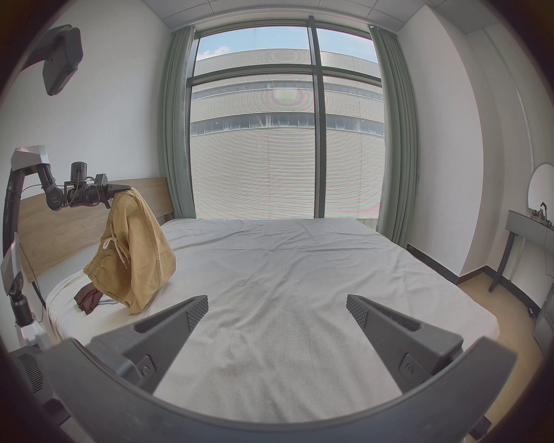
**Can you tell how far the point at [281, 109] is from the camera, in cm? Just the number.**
134

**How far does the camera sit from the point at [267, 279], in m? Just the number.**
0.57

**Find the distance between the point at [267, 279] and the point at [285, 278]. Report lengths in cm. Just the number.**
7

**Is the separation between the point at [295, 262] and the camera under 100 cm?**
Yes

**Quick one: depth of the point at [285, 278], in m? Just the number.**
0.57

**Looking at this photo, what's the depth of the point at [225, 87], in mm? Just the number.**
1261

